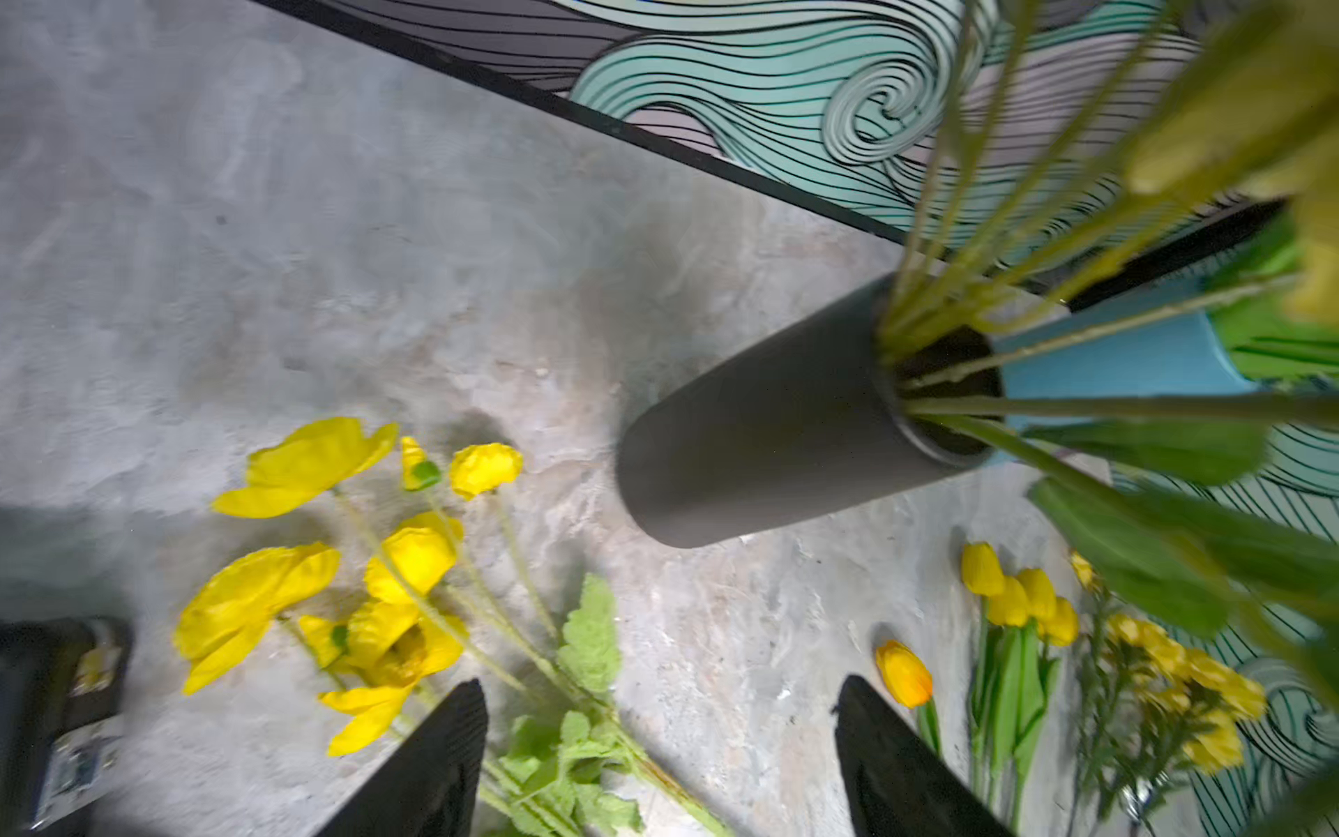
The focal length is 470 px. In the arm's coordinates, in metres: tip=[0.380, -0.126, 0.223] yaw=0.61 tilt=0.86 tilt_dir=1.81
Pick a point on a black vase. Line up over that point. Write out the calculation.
Black vase: at (783, 440)
Where the gripper would land: (522, 627)
Gap right in the picture ≈ 0.072 m
Gap up in the picture ≈ 0.072 m
Picture right, in the arm's axes = (cos(yaw), sin(yaw)) = (cos(0.61), sin(0.61)) = (0.820, 0.573)
Picture up, in the arm's axes = (-sin(yaw), cos(yaw)) = (-0.573, 0.820)
Move = gap right × picture right + gap up × picture up = 0.072 × (0.820, 0.573) + 0.072 × (-0.573, 0.820) = (0.018, 0.100) m
Goal = tip + move = (0.380, -0.126) + (0.018, 0.100) = (0.398, -0.026) m
Length of the move = √(0.018² + 0.100²) = 0.102 m
Lined up before the move (within 0.02 m)? 0.102 ≥ 0.02, so no
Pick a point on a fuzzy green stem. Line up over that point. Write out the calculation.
Fuzzy green stem: at (429, 612)
Where the gripper would land: (522, 627)
Gap right in the picture ≈ -0.051 m
Gap up in the picture ≈ 0.010 m
Picture right, in the arm's axes = (cos(yaw), sin(yaw)) = (cos(0.61), sin(0.61)) = (0.820, 0.573)
Picture up, in the arm's axes = (-sin(yaw), cos(yaw)) = (-0.573, 0.820)
Move = gap right × picture right + gap up × picture up = -0.051 × (0.820, 0.573) + 0.010 × (-0.573, 0.820) = (-0.048, -0.021) m
Goal = tip + move = (0.380, -0.126) + (-0.048, -0.021) = (0.332, -0.147) m
Length of the move = √((-0.048)² + (-0.021)²) = 0.052 m
Lined up before the move (within 0.02 m)? 0.052 ≥ 0.02, so no
